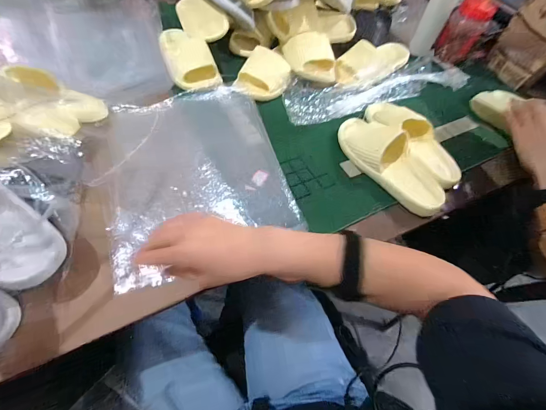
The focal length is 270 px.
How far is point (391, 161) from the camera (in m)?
0.488
